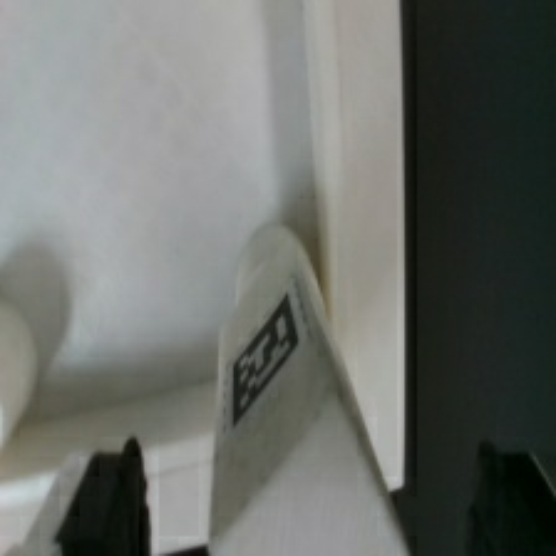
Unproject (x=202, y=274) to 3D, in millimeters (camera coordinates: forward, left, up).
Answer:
(163, 33, 0)

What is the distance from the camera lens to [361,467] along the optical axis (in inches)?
3.00

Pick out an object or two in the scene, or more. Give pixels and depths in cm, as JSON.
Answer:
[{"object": "leg", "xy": [269, 361], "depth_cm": 10.1}]

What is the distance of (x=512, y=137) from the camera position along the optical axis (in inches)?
6.52

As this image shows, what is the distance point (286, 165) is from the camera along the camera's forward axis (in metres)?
0.158

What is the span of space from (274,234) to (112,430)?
79 mm

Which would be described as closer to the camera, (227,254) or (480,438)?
(227,254)

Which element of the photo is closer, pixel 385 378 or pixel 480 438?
pixel 385 378

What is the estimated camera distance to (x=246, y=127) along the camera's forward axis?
0.505 ft

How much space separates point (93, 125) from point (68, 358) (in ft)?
0.186

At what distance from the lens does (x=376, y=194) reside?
136 millimetres

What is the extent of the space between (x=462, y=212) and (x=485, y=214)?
1.0 centimetres

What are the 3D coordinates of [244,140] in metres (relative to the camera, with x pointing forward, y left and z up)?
(0.155, 0.015, 0.030)

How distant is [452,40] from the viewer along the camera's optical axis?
6.15 inches

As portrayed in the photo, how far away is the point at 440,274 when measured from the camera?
0.571 feet

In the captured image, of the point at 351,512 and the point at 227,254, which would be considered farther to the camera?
the point at 227,254

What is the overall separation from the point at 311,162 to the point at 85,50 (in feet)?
0.287

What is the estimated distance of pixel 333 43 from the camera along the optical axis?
0.126m
